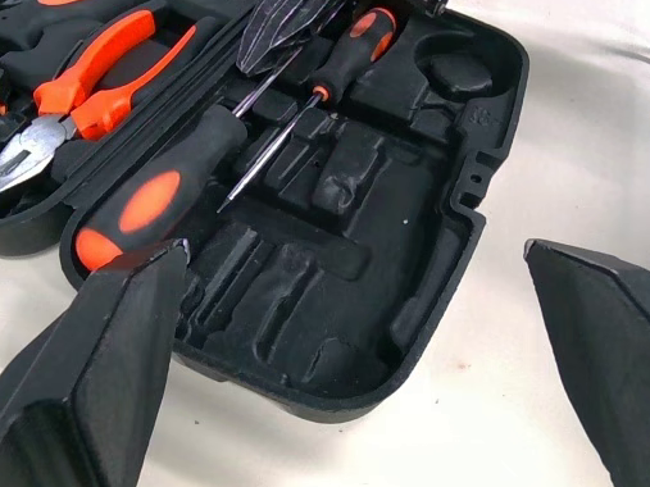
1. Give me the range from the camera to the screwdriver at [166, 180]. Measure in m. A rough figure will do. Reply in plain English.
In camera coordinates, the screwdriver at [166, 180] has a depth of 0.19 metres.
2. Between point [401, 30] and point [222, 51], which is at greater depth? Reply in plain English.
When point [401, 30] and point [222, 51] are compared by camera distance, the farther is point [401, 30].
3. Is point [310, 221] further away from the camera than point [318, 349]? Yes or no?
yes
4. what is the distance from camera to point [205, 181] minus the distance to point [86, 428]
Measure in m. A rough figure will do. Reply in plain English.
Measured from the camera, point [205, 181] sits behind point [86, 428] by 0.14 metres.
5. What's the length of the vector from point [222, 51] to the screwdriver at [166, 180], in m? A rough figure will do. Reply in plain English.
In the real scene, point [222, 51] and the screwdriver at [166, 180] are separated by 0.09 metres, point to point.
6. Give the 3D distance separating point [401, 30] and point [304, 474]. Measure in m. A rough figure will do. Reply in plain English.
The distance separating point [401, 30] and point [304, 474] is roughly 0.24 metres.
